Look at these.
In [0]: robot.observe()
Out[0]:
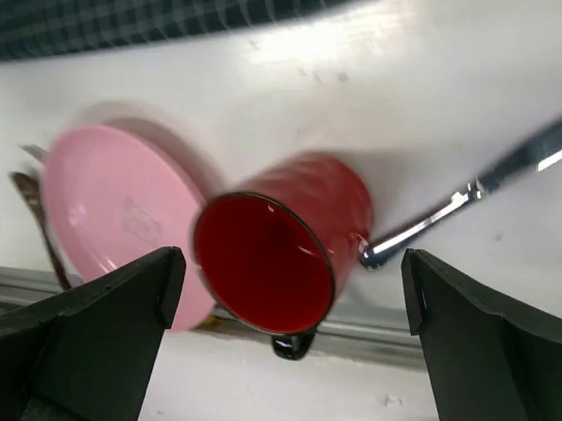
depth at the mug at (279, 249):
28.6 cm
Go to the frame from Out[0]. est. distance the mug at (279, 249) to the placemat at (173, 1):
17.7 cm
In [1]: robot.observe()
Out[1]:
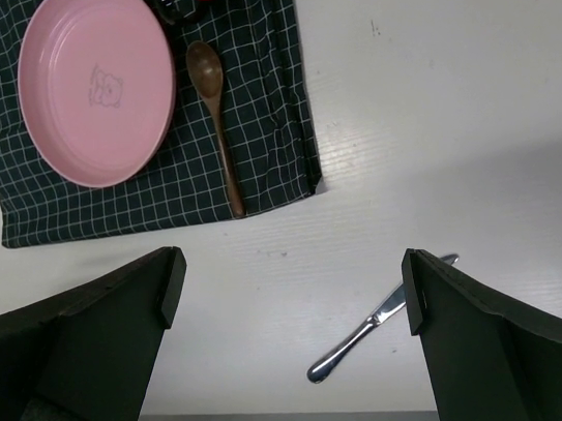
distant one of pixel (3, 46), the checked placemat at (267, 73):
Pixel (3, 46)
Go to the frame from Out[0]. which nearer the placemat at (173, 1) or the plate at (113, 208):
The placemat
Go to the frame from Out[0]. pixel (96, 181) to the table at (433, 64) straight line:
30.9 cm
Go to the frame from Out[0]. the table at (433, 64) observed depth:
21.3 cm
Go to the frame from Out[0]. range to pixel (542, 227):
22.0 cm
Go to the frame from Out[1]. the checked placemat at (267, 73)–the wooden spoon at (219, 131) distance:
6.9 cm
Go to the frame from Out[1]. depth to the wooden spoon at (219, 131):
37.5 cm
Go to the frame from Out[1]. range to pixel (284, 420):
42.6 cm
